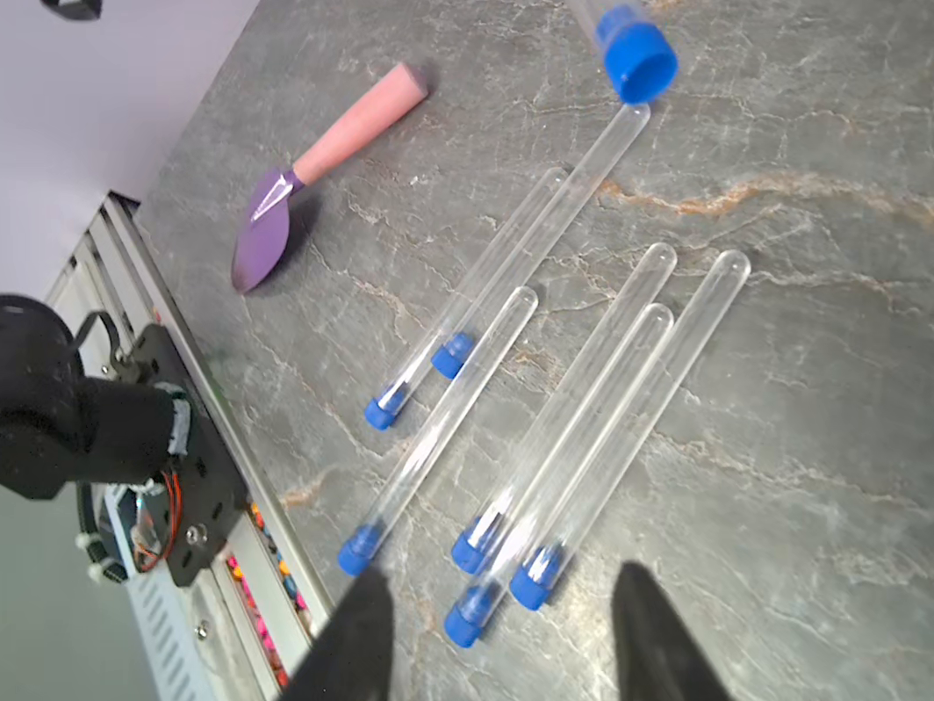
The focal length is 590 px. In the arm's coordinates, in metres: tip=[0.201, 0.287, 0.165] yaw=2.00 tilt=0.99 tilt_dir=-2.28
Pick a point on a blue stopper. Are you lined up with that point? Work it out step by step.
Blue stopper: pixel (355, 557)
Going straight down, the gripper lands at: (729, 569)
Error right in the picture ≈ -0.176 m
Error up in the picture ≈ 0.000 m
Picture right, in the arm's axes = (cos(yaw), sin(yaw)) = (cos(2.00), sin(2.00)) = (-0.416, 0.909)
Picture up, in the arm's axes = (-sin(yaw), cos(yaw)) = (-0.909, -0.416)
Move = error right × picture right + error up × picture up = -0.176 × (-0.416, 0.909) + 0.000 × (-0.909, -0.416) = (0.073, -0.160) m
Goal = tip + move = (0.201, 0.287) + (0.073, -0.160) = (0.274, 0.127) m
Length of the move = √(0.073² + (-0.160)²) = 0.176 m
Lined up (within 0.02 m)? 0.176 ≥ 0.02, so no
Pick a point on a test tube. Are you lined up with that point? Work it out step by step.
Test tube: pixel (461, 396)
Going straight down, the gripper lands at: (729, 569)
Error right in the picture ≈ -0.118 m
Error up in the picture ≈ 0.071 m
Picture right, in the arm's axes = (cos(yaw), sin(yaw)) = (cos(2.00), sin(2.00)) = (-0.416, 0.909)
Picture up, in the arm's axes = (-sin(yaw), cos(yaw)) = (-0.909, -0.416)
Move = error right × picture right + error up × picture up = -0.118 × (-0.416, 0.909) + 0.071 × (-0.909, -0.416) = (-0.015, -0.137) m
Goal = tip + move = (0.201, 0.287) + (-0.015, -0.137) = (0.186, 0.150) m
Length of the move = √((-0.015)² + (-0.137)²) = 0.138 m
Lined up (within 0.02 m)? 0.138 ≥ 0.02, so no
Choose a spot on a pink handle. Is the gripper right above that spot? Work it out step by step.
Pink handle: pixel (391, 99)
Going straight down, the gripper lands at: (729, 569)
Error right in the picture ≈ -0.166 m
Error up in the picture ≈ 0.248 m
Picture right, in the arm's axes = (cos(yaw), sin(yaw)) = (cos(2.00), sin(2.00)) = (-0.416, 0.909)
Picture up, in the arm's axes = (-sin(yaw), cos(yaw)) = (-0.909, -0.416)
Move = error right × picture right + error up × picture up = -0.166 × (-0.416, 0.909) + 0.248 × (-0.909, -0.416) = (-0.156, -0.254) m
Goal = tip + move = (0.201, 0.287) + (-0.156, -0.254) = (0.045, 0.033) m
Length of the move = √((-0.156)² + (-0.254)²) = 0.298 m
Lined up (within 0.02 m)? 0.298 ≥ 0.02, so no
